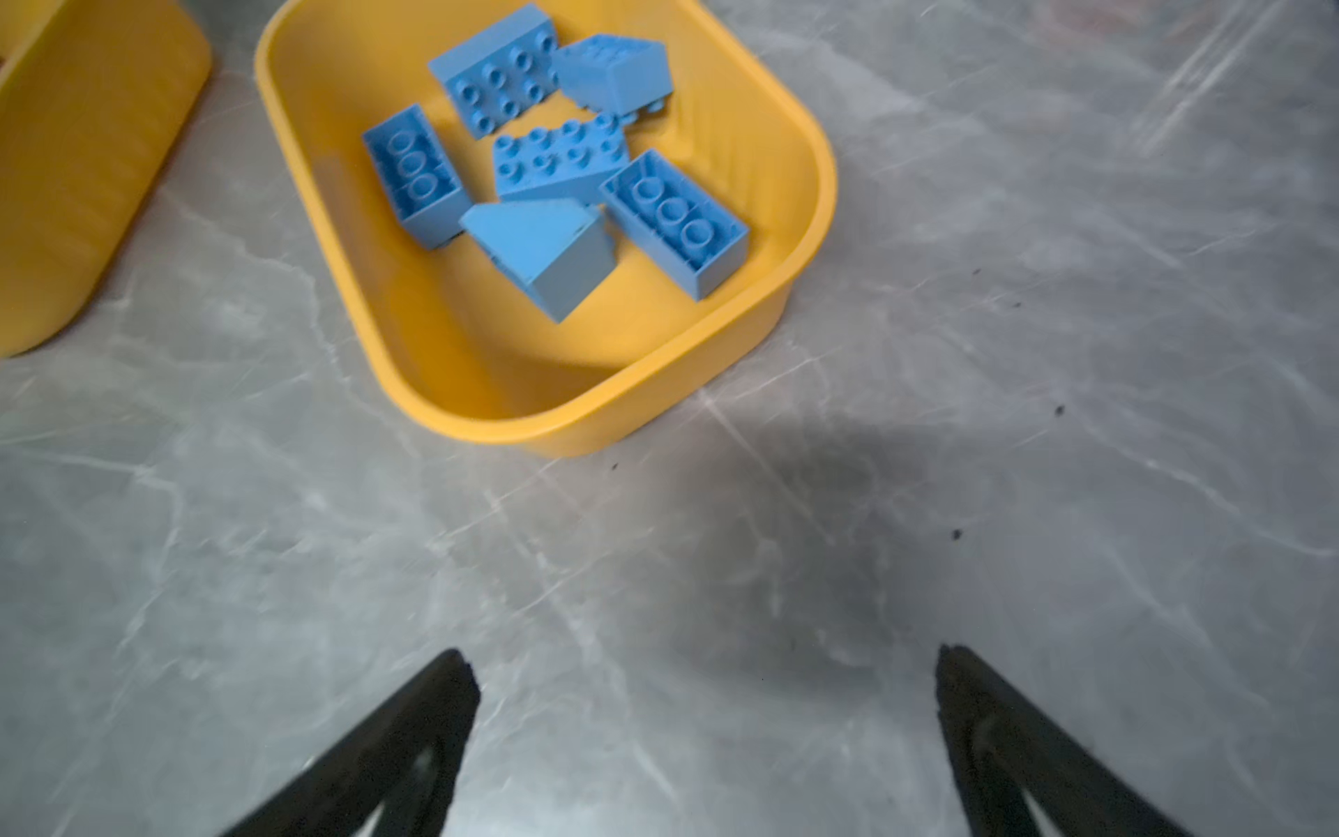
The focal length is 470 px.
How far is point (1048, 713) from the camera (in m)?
0.158
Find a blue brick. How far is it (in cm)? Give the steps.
Position in the image: (495, 74)
Endpoints: (452, 102), (557, 41)
Apparent span = sqrt((557 - 452)^2 + (102 - 41)^2) = 121 px
Actual span ≈ 6.2 cm
Depth = focal length * actual span / apparent span = 470 * 6.2 / 121 = 24.1 cm
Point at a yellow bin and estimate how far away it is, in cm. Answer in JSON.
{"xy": [499, 376], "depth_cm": 20.6}
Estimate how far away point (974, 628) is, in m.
0.168
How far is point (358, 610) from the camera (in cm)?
18.2
